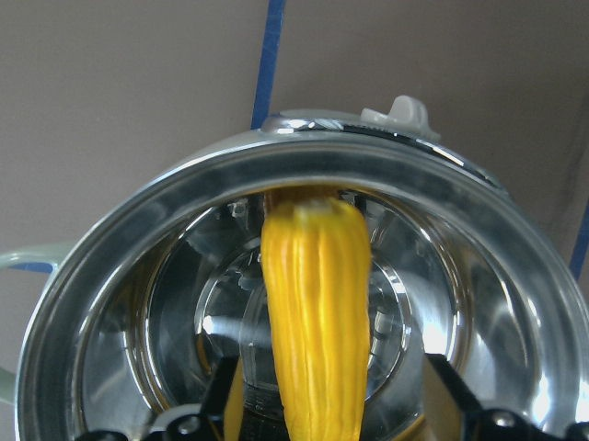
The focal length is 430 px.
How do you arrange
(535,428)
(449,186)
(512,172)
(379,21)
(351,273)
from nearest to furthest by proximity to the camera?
1. (535,428)
2. (449,186)
3. (351,273)
4. (379,21)
5. (512,172)

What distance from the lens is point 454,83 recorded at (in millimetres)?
280

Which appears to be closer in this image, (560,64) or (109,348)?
(109,348)

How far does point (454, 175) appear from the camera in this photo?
0.160m

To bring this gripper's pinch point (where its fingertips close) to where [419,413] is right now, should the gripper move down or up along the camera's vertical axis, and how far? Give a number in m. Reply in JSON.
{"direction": "down", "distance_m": 0.066}

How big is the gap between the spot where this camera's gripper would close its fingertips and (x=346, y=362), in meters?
0.042

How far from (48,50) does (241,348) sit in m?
0.223

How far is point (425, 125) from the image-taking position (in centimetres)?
18.3

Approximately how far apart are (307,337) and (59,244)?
19.7cm

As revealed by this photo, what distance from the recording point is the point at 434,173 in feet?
0.523

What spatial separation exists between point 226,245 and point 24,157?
15.2cm

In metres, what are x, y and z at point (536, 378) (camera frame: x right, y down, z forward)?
(0.107, 0.072, 0.190)

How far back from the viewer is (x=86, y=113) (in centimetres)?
27.4

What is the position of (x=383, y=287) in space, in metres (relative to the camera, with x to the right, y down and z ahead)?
(0.052, 0.041, 0.259)

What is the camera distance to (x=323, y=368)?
198mm

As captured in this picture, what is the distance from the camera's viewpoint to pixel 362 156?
0.511 ft

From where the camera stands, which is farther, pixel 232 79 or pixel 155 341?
pixel 232 79

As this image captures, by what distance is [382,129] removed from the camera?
0.542 feet

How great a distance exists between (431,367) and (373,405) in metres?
0.149

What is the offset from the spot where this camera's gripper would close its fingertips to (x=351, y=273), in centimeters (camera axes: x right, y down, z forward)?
(1.2, -3.4, 3.2)

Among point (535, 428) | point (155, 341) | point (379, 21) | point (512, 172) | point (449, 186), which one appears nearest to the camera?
point (535, 428)

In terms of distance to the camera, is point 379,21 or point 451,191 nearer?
point 451,191

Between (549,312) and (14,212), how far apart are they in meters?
0.317

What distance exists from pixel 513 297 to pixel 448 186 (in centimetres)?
6.7

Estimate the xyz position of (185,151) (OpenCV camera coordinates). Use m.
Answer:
(-0.075, -0.045, 0.281)

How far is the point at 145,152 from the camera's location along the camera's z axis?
0.280 meters

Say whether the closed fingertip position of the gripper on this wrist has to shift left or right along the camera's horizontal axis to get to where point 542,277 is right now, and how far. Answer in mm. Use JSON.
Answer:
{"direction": "right", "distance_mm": 86}
